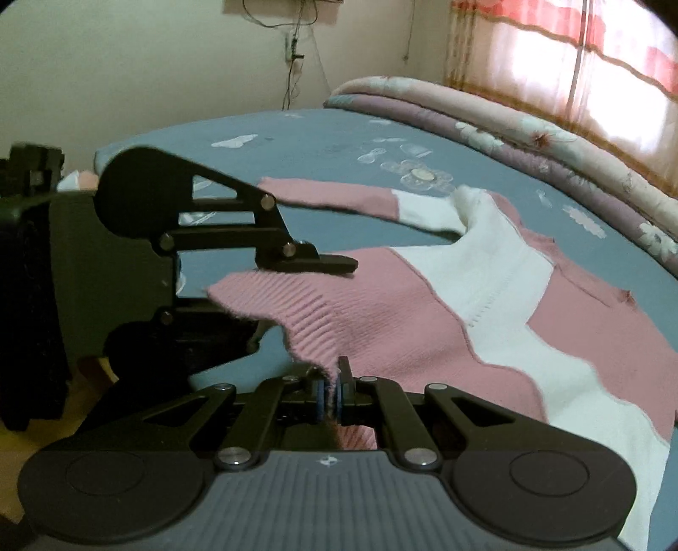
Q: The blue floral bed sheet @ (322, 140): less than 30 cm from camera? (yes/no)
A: no
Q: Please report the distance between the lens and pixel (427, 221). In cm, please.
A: About 44.0 cm from the camera.
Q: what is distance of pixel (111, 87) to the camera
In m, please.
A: Around 0.901 m.
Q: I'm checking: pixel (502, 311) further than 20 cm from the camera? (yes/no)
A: yes
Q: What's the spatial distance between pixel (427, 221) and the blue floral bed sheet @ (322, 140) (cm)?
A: It comes to 46.5 cm.
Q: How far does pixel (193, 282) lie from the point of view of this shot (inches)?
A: Roughly 12.4 in from the viewpoint.
